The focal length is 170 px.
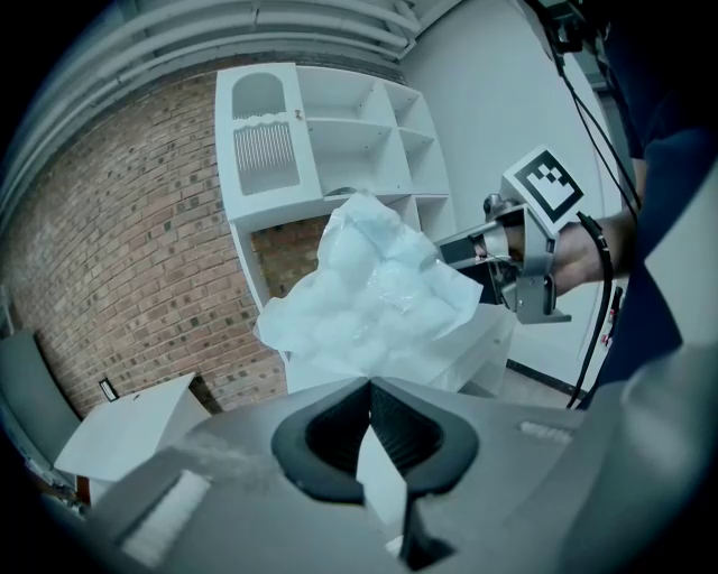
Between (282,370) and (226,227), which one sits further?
(282,370)

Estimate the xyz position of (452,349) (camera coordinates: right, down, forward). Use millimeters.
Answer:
(262, 170, 448)

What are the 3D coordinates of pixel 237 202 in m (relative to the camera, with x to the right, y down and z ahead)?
(-0.358, -0.255, 0.386)

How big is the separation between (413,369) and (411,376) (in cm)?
2.5

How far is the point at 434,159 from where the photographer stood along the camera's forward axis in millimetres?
736

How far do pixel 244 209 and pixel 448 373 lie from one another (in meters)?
0.72

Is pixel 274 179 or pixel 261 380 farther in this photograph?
pixel 261 380

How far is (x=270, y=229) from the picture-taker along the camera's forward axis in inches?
27.80

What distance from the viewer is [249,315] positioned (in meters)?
0.73

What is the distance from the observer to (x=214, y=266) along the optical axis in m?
0.62

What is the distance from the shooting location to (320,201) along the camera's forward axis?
1.673 ft

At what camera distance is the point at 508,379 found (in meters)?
0.95

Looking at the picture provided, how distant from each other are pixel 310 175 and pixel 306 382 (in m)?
0.64

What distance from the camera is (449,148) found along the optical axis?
76.1cm

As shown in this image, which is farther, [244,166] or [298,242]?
[298,242]

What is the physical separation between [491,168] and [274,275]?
1234 mm

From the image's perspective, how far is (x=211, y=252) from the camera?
605 mm

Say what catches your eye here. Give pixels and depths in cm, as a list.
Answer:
- open drawer (494, 338): 50.4 cm
